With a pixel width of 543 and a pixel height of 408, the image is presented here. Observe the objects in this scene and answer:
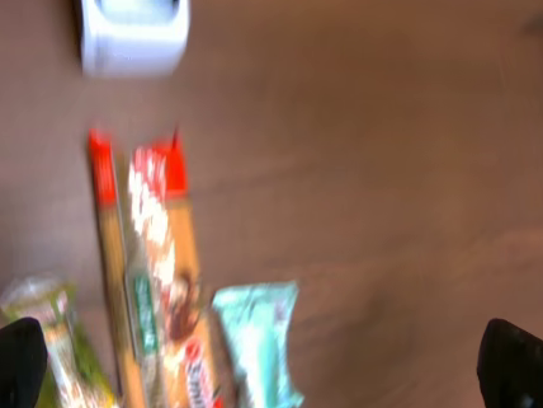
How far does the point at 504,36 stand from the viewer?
0.746 metres

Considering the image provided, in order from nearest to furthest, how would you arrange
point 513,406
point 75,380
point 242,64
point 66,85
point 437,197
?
point 513,406, point 75,380, point 66,85, point 242,64, point 437,197

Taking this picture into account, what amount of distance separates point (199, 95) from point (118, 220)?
16.0 cm

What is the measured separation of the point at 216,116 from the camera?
0.431 meters

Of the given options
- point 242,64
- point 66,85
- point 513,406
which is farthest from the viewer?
point 242,64

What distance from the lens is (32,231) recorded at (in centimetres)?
33.2

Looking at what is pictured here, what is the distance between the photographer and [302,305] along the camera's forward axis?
463 millimetres

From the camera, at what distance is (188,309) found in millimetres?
356

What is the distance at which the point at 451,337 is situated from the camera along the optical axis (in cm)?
58.4

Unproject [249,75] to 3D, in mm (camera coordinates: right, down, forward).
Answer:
(-25, -143, 457)

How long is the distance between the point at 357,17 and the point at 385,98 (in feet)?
0.380

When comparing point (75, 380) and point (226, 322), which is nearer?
point (75, 380)

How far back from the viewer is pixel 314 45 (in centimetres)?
51.1

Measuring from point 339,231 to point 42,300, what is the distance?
327mm

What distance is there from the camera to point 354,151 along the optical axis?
1.730ft

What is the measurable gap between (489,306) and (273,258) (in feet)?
1.279

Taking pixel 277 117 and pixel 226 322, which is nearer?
pixel 226 322

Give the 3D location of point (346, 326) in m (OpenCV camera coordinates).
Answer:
(0.088, 0.143, 0.492)

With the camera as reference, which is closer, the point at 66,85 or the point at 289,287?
the point at 66,85

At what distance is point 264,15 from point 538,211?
59.4cm

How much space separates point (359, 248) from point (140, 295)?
0.280 metres

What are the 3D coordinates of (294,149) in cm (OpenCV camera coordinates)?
(2.7, -6.3, 47.9)

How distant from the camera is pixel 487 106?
0.695m
